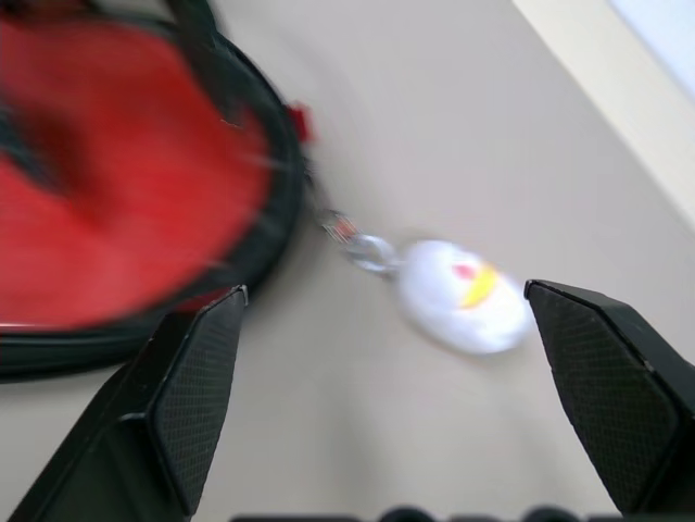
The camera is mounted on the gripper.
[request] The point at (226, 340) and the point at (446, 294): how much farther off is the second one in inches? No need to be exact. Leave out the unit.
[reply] 5
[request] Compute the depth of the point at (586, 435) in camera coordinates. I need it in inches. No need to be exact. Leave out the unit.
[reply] 3
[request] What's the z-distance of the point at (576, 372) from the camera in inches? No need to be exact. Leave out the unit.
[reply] 3
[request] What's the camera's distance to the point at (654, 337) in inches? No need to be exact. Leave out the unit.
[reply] 3
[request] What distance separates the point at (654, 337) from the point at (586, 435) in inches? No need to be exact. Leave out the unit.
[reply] 1
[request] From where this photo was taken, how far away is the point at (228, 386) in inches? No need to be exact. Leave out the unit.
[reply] 4
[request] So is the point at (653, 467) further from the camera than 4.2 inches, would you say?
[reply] No
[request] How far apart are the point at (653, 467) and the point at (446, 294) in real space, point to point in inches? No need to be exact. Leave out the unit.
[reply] 6
